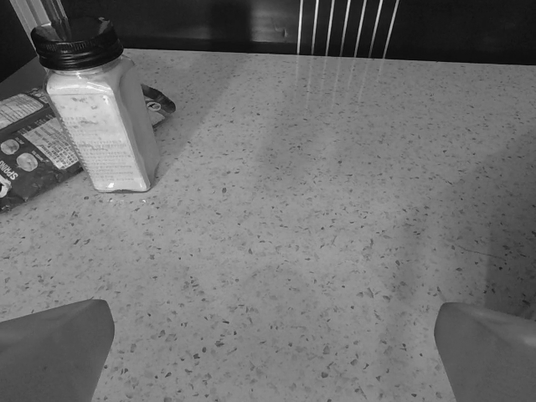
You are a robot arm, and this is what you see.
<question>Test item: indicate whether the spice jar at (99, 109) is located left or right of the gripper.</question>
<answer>Left</answer>
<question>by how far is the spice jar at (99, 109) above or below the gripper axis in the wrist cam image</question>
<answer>Up: 0.035 metres</answer>
